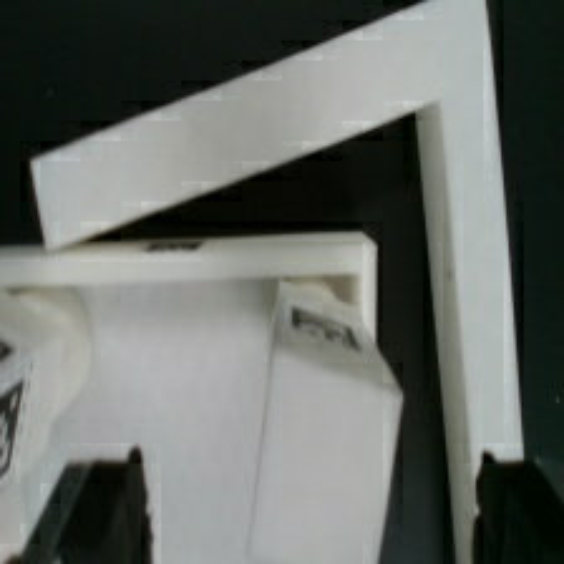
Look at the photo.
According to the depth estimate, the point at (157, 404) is 18.5cm from the camera.
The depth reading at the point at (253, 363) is 18.2cm.
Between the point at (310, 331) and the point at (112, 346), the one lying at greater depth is the point at (112, 346).
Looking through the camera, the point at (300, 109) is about 14.7cm away.
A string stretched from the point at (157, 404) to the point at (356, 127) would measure 11.4cm.
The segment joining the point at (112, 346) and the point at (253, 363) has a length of 6.5cm.
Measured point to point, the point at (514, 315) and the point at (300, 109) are 11.3cm apart.
